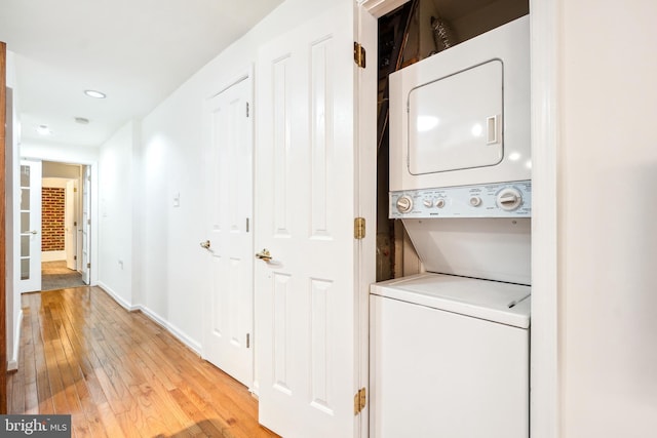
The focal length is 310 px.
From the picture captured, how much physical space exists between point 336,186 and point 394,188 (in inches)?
10.7

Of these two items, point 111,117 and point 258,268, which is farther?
point 111,117

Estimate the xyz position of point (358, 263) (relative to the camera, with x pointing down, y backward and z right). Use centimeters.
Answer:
(19, -136, 13)

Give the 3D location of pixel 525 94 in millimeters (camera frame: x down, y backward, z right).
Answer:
(-414, -1036, 656)

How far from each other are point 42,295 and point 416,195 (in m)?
5.91

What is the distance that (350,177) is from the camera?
136 centimetres

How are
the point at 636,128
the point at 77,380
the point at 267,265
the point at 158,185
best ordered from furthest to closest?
the point at 158,185
the point at 77,380
the point at 267,265
the point at 636,128

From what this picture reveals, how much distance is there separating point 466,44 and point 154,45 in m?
2.21

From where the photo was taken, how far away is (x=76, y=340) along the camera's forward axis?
118 inches

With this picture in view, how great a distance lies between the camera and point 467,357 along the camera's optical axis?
1041 millimetres

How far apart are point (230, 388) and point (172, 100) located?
9.06 ft

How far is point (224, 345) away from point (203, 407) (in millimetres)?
485

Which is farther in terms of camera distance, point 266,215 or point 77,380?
point 77,380

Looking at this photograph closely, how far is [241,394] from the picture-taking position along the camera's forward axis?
2.09m

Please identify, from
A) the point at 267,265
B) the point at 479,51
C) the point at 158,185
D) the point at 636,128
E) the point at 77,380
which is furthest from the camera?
the point at 158,185

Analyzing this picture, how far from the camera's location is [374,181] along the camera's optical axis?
1.43 meters

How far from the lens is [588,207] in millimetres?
835

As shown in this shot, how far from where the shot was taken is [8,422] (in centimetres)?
167

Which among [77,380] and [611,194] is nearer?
[611,194]

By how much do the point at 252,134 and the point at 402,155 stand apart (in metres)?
1.12

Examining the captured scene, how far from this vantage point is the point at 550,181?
2.80 feet

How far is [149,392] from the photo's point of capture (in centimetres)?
209

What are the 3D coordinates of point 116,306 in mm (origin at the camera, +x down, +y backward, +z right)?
(1183, -4211, -2874)
